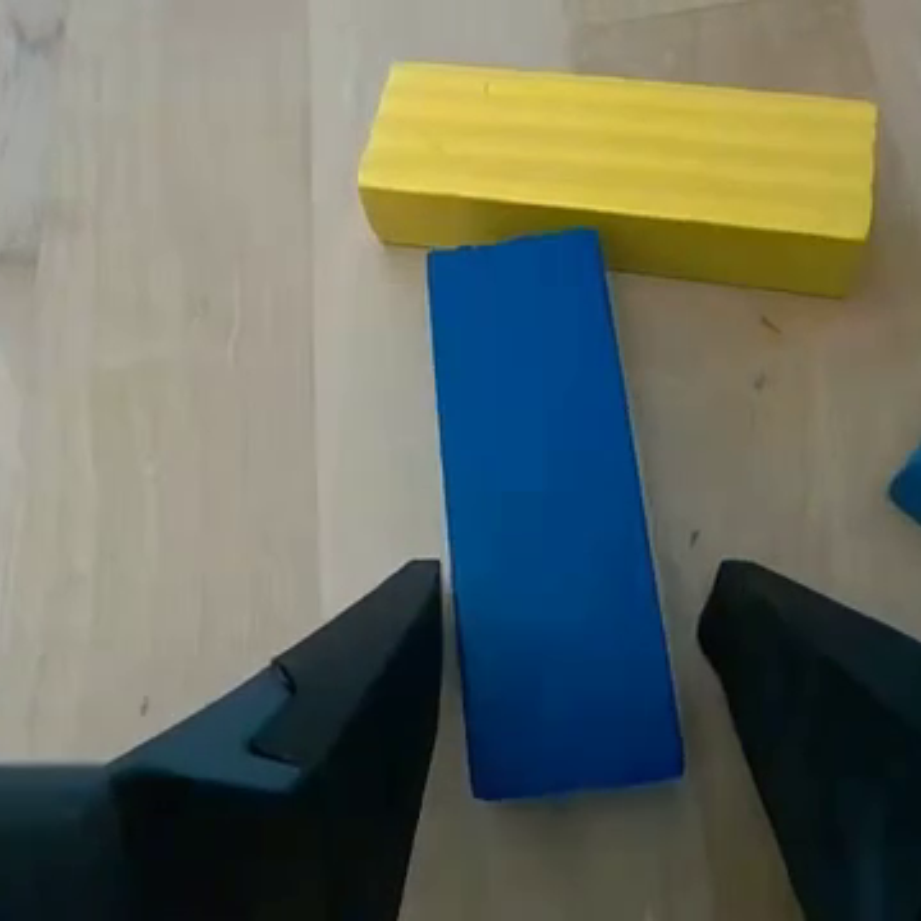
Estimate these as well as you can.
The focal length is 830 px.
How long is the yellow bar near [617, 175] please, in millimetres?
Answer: I make the yellow bar near [617, 175] about 65 mm.
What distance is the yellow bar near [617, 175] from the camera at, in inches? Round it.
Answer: I'd estimate 4 in.
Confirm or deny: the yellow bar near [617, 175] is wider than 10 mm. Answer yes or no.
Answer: yes
